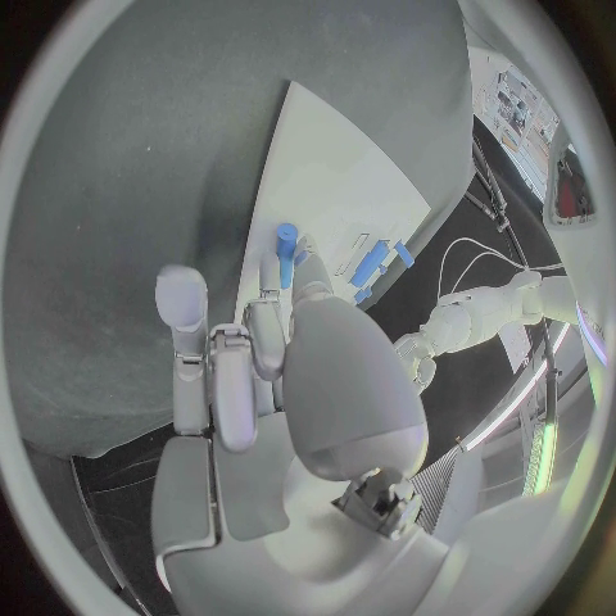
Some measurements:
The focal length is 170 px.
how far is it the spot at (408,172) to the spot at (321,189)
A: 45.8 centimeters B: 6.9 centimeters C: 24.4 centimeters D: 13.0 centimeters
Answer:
D
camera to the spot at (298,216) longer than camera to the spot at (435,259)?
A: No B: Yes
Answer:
A
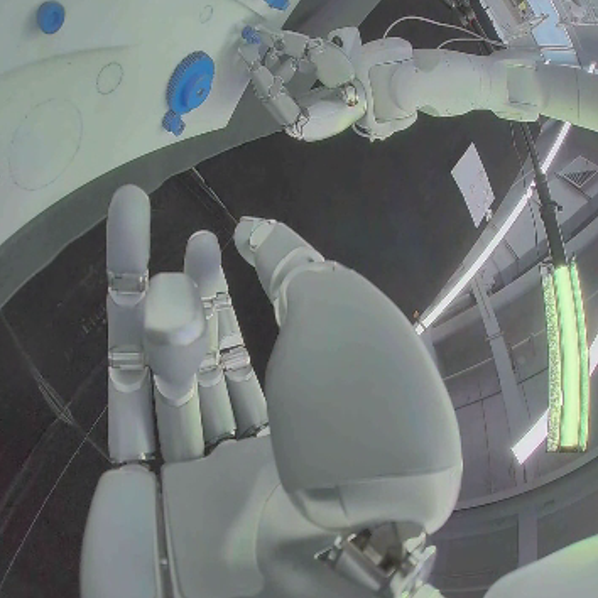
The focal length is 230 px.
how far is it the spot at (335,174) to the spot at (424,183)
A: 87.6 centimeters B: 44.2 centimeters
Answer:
B
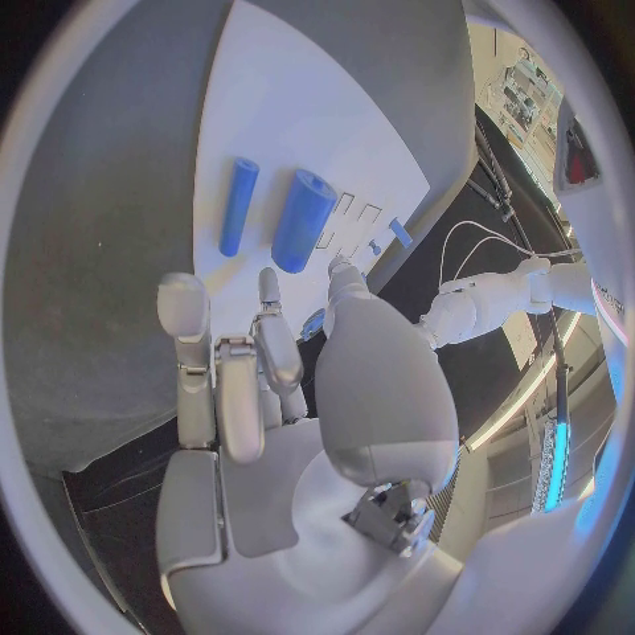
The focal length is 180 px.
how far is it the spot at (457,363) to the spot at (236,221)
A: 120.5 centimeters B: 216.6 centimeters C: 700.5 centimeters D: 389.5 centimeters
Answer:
A
